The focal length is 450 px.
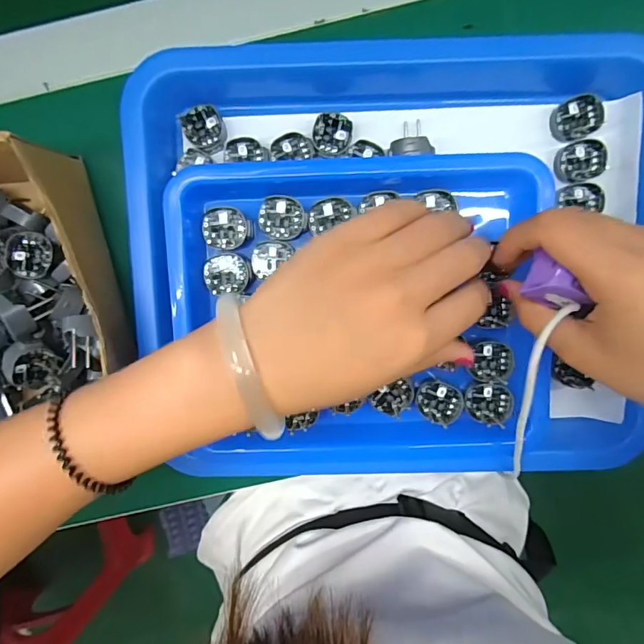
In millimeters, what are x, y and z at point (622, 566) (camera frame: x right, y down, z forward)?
(693, 564, 1030)

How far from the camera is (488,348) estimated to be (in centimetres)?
27.2

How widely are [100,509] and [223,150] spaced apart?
26.7 centimetres

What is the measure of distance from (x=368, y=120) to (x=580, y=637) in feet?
4.34

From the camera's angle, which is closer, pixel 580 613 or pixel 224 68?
pixel 224 68

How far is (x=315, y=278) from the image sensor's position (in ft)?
0.62

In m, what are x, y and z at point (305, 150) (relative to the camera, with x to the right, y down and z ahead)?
(-0.011, -0.111, 0.289)

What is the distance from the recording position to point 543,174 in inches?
9.67

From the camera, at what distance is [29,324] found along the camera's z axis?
26.4 centimetres

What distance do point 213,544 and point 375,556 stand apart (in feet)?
0.53

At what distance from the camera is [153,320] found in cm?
28.4

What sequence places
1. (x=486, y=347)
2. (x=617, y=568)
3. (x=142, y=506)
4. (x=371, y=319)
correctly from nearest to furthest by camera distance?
(x=371, y=319)
(x=486, y=347)
(x=142, y=506)
(x=617, y=568)

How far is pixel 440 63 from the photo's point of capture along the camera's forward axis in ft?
0.98

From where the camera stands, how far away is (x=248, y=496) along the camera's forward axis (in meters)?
0.37

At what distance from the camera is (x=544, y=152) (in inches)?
11.63

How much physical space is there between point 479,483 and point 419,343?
0.23 meters

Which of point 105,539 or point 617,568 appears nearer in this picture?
point 105,539

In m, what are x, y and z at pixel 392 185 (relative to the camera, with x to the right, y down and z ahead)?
(0.040, -0.077, 0.253)

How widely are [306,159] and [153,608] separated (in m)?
1.06

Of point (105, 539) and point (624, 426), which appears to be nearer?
point (624, 426)

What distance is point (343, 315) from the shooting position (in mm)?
185

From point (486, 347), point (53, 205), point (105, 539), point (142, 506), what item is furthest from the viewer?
point (105, 539)

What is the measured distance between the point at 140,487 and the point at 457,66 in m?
0.38
